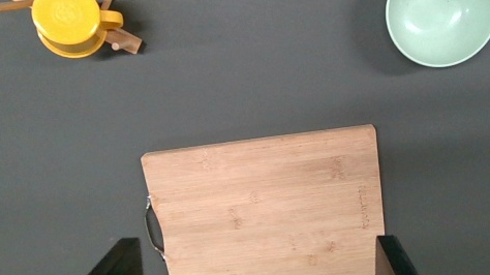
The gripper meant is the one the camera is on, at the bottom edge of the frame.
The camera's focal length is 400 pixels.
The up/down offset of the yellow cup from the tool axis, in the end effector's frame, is 139 mm up.
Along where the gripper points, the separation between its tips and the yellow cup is 282 mm.
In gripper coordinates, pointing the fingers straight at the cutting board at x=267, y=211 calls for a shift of 17 mm left and 120 mm down.
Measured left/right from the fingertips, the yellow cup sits 224 mm left.
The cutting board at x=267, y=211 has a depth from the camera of 582 mm.
